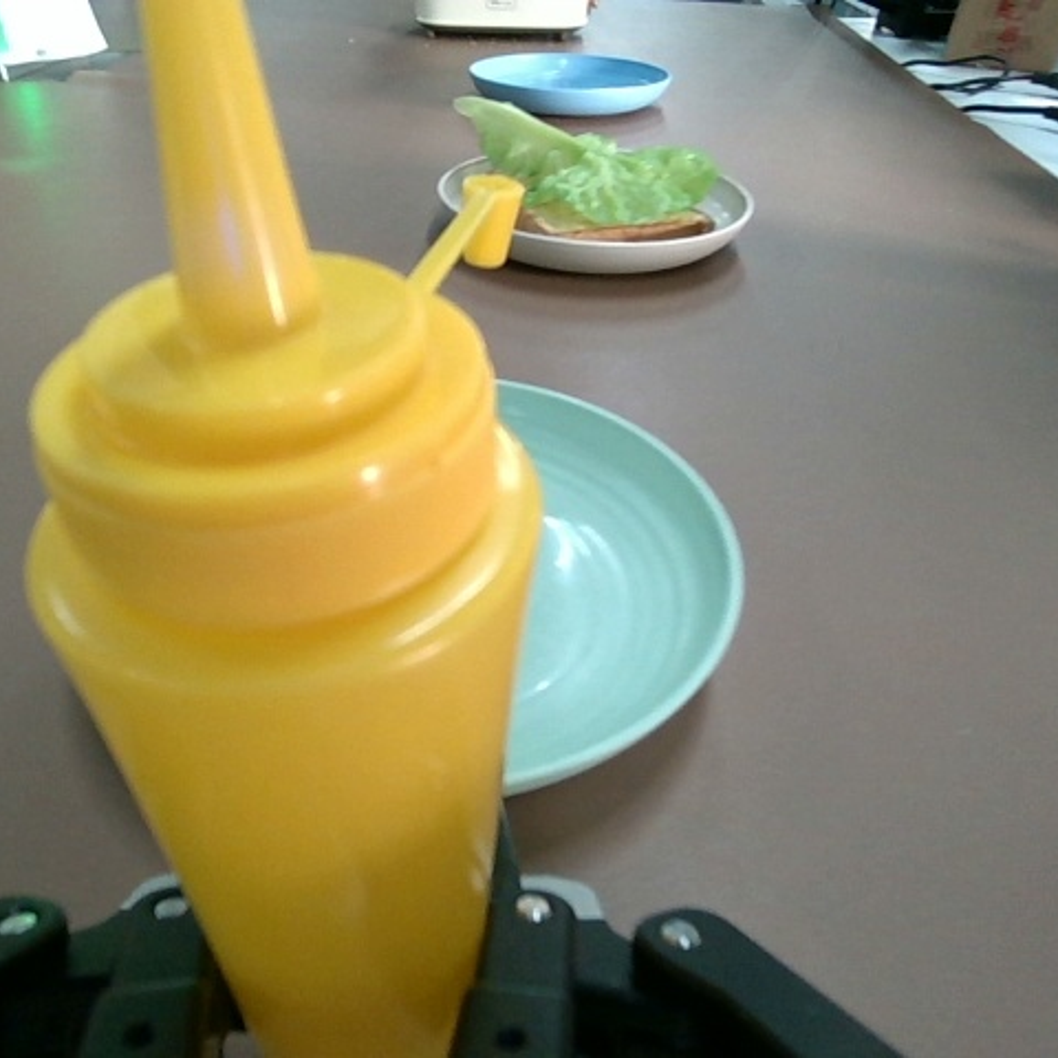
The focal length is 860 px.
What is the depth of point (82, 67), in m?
0.939
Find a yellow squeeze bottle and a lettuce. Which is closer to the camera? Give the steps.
Yellow squeeze bottle: at (287, 534), depth ≈ 6.8 cm
Lettuce: at (585, 181), depth ≈ 50.4 cm
Comparison: 6.8 < 50.4
Answer: yellow squeeze bottle
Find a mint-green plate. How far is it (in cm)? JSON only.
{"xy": [640, 574], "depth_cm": 28.1}
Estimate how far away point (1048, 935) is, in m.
0.198
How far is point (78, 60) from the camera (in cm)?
97.6
